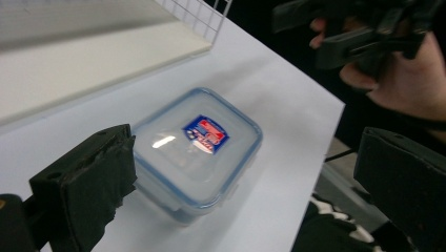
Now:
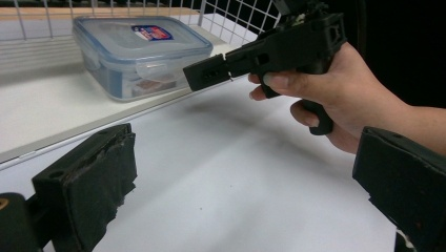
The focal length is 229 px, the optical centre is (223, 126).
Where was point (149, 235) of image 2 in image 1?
hidden
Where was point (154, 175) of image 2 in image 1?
hidden
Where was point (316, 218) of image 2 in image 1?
[241, 198]
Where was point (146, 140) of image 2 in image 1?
[86, 128]
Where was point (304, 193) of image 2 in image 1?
hidden
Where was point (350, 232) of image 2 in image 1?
[269, 208]
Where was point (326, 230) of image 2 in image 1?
[248, 207]
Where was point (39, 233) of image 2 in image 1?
on the gripper
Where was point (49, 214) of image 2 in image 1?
on the gripper
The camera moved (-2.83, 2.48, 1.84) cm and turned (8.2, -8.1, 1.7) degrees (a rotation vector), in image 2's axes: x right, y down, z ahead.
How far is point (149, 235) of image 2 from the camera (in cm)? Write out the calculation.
Match in image 1: hidden, so can't triangulate
Depth by eye ≈ 15.5 cm
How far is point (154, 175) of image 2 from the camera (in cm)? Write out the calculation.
Match in image 1: hidden, so can't triangulate
Depth by eye ≈ 19.0 cm
